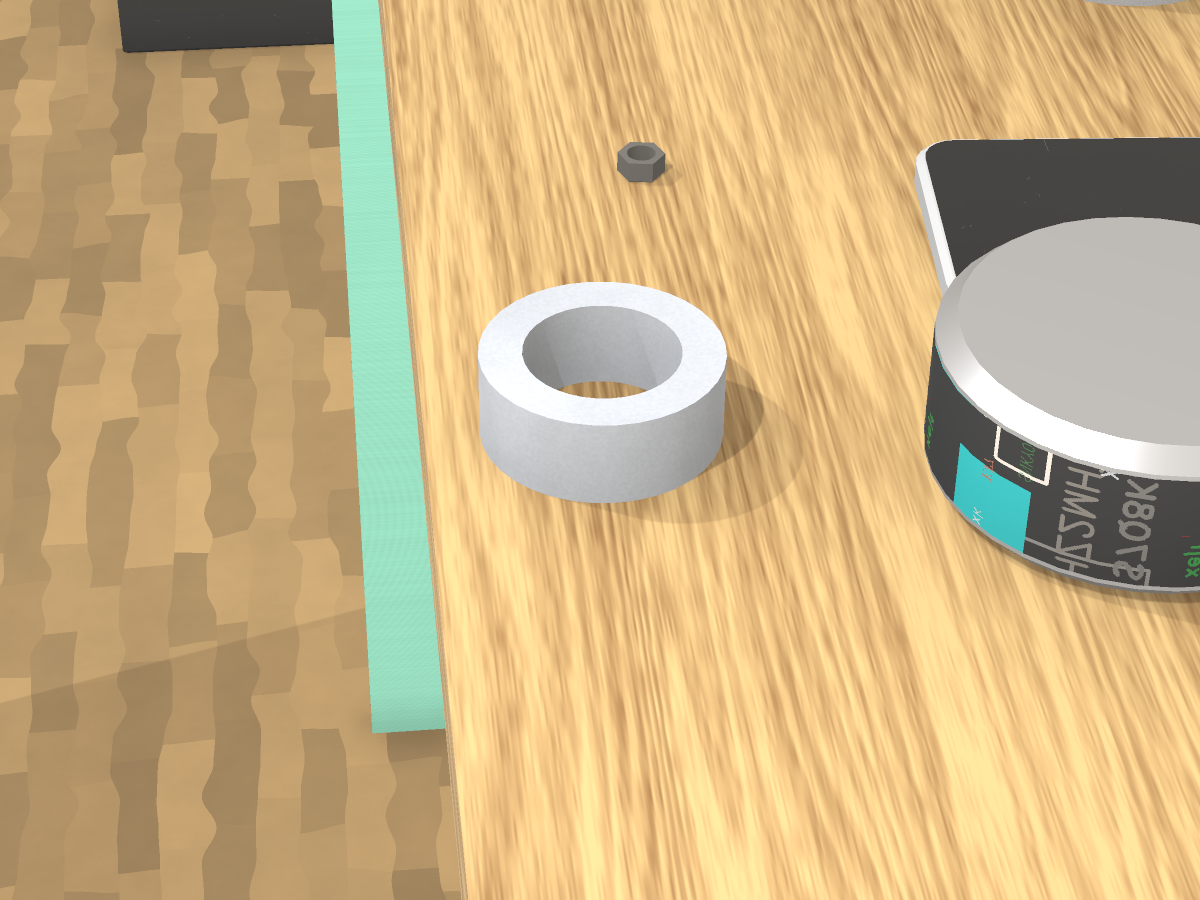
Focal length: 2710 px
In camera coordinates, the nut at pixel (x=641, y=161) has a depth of 24.5in.
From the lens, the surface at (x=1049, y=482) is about 19.7in away.
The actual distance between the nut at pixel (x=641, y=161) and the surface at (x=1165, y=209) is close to 4.7in.
